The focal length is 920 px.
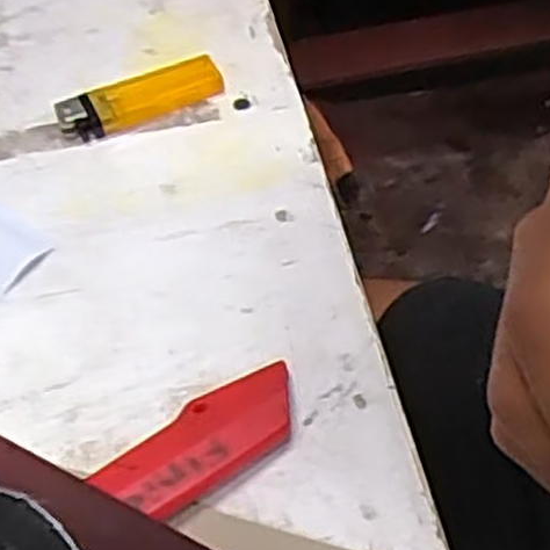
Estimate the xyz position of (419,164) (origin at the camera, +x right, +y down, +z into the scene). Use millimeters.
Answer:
(228, -173, 1450)

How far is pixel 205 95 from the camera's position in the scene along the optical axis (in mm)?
472

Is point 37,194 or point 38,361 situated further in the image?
point 37,194

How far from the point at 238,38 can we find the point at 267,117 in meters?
0.065

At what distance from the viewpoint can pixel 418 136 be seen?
149.1 cm

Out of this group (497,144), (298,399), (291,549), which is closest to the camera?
(291,549)

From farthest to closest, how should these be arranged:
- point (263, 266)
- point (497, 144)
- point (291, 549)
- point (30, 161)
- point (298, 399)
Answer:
point (497, 144) > point (30, 161) > point (263, 266) > point (298, 399) > point (291, 549)

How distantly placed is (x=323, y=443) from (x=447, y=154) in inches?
45.92

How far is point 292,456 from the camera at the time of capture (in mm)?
348

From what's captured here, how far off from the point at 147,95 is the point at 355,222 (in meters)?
0.916

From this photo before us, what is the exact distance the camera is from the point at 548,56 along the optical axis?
1567mm

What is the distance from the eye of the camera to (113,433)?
0.359m

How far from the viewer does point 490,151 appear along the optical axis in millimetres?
1464

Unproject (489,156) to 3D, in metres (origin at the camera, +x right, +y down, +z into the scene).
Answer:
(0.339, -0.187, 1.457)

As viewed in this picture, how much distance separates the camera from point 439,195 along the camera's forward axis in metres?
1.411

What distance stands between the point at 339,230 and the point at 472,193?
3.398 ft

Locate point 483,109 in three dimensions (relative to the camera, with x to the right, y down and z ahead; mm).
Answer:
(351, -277, 1551)

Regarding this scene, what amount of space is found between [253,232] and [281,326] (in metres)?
0.054

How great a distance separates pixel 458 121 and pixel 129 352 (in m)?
1.227

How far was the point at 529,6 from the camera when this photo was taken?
1.163m

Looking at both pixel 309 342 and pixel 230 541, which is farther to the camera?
pixel 309 342

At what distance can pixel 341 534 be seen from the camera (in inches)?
12.89

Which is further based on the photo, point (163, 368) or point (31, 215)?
point (31, 215)
